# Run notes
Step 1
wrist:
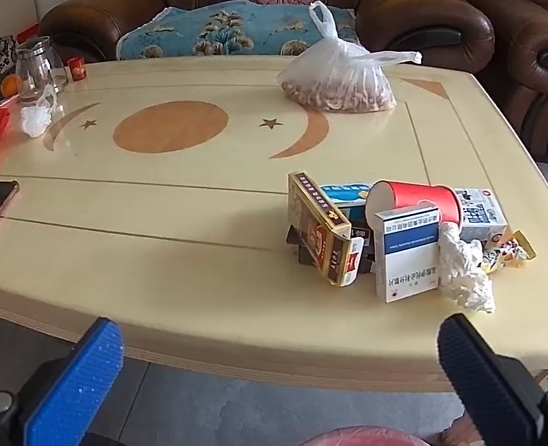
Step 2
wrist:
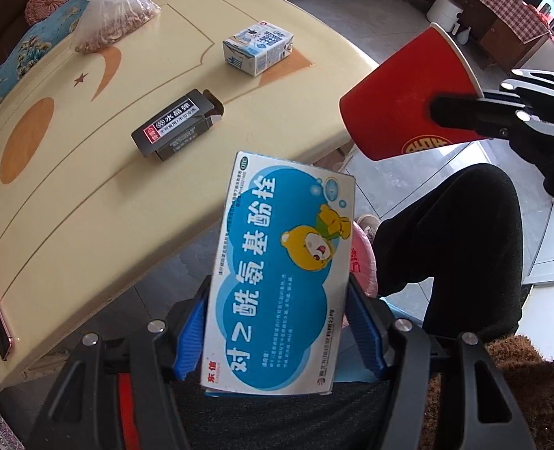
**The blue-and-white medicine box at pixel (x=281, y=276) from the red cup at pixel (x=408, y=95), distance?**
11.0 centimetres.

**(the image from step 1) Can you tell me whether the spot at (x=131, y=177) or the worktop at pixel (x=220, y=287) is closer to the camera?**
The worktop at pixel (x=220, y=287).

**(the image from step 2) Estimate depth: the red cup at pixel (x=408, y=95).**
9.8 centimetres.

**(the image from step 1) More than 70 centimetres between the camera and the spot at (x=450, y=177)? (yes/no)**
No.

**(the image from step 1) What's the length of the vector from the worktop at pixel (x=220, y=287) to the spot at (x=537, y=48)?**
138.3 centimetres.

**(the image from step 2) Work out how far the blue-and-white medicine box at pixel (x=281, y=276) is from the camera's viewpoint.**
9.9 centimetres.

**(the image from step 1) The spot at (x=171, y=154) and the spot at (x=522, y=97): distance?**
131.2 centimetres.

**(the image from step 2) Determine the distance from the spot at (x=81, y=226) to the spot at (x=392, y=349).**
34.2 centimetres.

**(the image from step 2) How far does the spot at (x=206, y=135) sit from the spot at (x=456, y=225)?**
41.8 centimetres.

